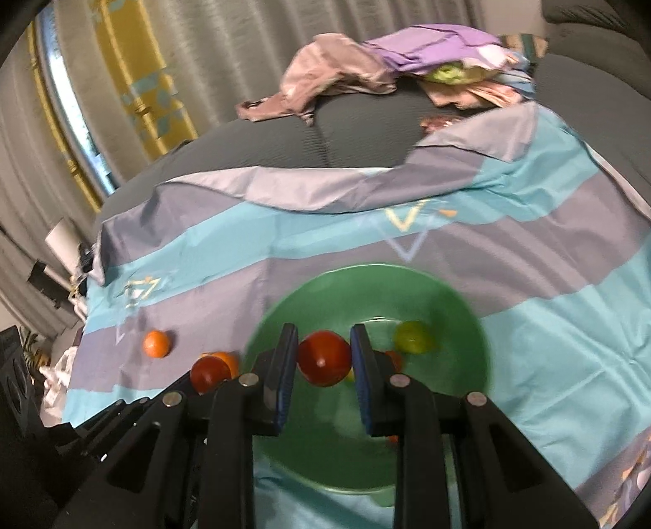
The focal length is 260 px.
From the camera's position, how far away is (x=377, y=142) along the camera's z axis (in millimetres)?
495

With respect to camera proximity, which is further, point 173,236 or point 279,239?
point 173,236

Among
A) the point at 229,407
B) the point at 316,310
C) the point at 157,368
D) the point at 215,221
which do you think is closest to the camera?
the point at 229,407

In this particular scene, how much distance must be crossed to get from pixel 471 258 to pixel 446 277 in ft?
0.171

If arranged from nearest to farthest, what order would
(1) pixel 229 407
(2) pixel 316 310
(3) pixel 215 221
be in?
(1) pixel 229 407
(2) pixel 316 310
(3) pixel 215 221

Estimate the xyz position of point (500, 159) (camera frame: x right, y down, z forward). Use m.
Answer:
(0.342, -0.207, 0.385)

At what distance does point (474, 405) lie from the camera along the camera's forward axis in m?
0.060

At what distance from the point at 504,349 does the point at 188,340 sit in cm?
42.4

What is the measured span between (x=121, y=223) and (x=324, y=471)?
28.07 inches

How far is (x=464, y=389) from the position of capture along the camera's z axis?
7.00 inches

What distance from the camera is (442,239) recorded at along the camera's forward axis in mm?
344

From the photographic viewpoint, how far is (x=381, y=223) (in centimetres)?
39.6

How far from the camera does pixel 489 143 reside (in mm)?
379

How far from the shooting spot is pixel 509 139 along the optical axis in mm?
356

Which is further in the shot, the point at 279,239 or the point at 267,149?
the point at 267,149

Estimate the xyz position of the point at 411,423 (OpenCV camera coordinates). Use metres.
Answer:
(0.023, 0.043, 0.056)

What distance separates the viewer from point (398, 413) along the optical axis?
6.6 centimetres

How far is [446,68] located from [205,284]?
0.598 metres

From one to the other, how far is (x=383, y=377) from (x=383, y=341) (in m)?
0.189

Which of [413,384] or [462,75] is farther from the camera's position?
[462,75]

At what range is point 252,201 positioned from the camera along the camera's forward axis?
516 millimetres

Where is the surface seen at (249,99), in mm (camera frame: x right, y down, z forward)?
(-287, -626, 797)

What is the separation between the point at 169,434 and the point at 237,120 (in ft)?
2.235
